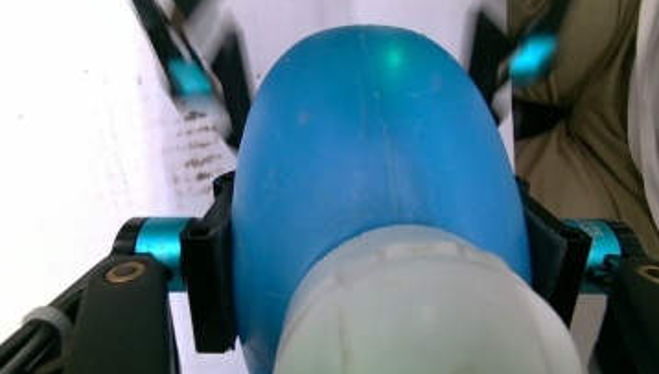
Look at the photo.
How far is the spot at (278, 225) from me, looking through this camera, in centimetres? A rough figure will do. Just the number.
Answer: 8
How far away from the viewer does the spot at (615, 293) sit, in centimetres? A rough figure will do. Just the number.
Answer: 7
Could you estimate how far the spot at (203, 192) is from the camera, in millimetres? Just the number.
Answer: 306
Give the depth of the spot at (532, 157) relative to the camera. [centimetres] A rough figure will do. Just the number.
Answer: 46
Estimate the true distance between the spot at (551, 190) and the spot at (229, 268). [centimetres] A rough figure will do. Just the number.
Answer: 44
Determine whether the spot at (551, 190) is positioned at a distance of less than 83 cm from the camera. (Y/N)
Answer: Y.
